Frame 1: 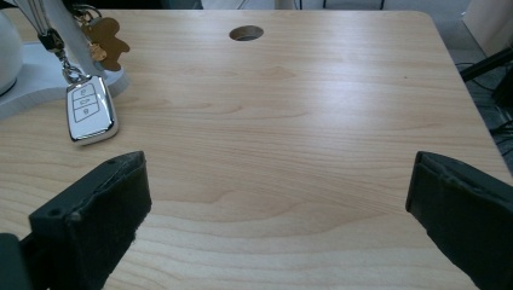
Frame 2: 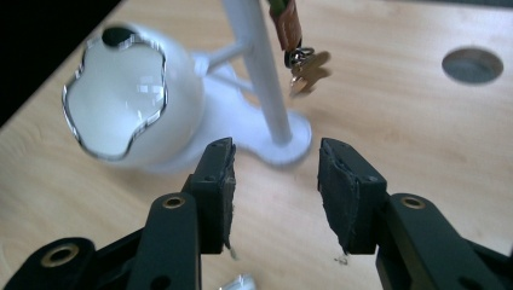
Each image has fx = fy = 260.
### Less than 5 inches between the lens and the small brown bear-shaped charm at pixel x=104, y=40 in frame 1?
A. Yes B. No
B

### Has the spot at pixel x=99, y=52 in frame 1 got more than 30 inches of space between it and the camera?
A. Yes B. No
B

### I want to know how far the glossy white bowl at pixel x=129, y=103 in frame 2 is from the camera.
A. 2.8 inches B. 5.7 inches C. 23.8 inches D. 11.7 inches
D

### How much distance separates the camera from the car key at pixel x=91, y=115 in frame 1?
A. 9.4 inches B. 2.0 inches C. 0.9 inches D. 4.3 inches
A

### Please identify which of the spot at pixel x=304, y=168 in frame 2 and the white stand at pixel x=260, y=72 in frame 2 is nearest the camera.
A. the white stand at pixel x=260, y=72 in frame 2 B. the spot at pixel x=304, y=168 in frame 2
A

